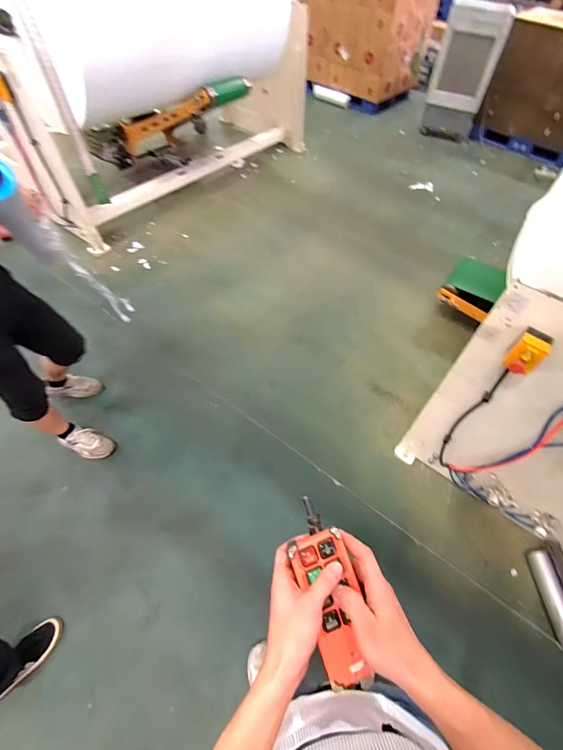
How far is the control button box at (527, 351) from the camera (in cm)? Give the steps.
Edges: (544, 333), (510, 373)
Physical span across the view ≈ 14.5 cm
Apparent span = √((544 - 510)² + (373 - 333)²) = 52 px
Focal length ≈ 340 px
Depth = focal length × physical span / apparent span = 340 × 14.5 / 52 = 94.8 cm
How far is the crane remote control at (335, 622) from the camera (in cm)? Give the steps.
Edges: (304, 496), (367, 685)
Physical span across the view ≈ 25.1 cm
Apparent span = √((367 - 304)² + (685 - 496)²) = 199 px
Depth = focal length × physical span / apparent span = 340 × 25.1 / 199 = 42.9 cm
